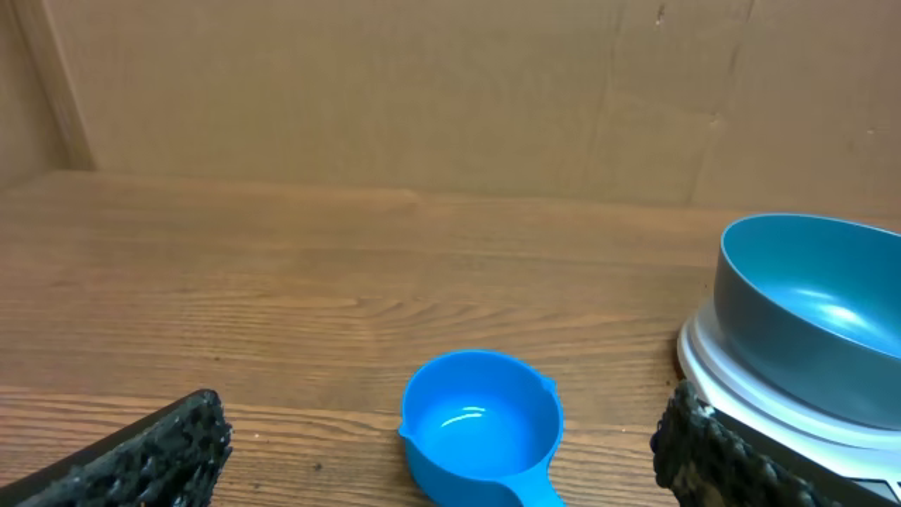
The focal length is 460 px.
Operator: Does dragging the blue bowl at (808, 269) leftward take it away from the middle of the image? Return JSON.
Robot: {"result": "no"}
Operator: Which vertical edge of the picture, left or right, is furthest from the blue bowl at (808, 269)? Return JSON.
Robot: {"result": "left"}
